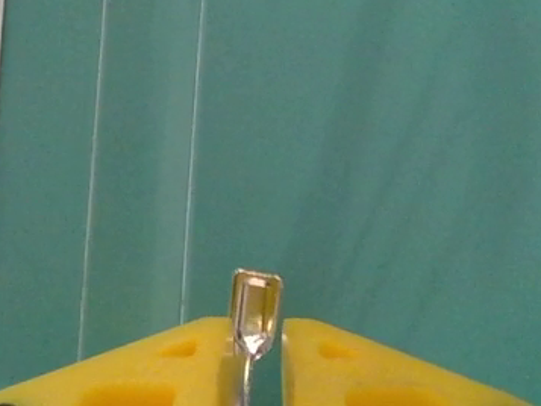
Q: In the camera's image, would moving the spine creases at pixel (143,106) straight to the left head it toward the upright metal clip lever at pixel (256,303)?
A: no
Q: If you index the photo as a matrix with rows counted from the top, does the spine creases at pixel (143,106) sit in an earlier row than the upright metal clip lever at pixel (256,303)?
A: yes
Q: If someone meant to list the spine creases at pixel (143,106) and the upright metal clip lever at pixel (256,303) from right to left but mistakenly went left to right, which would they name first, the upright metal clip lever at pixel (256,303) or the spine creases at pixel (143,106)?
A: the spine creases
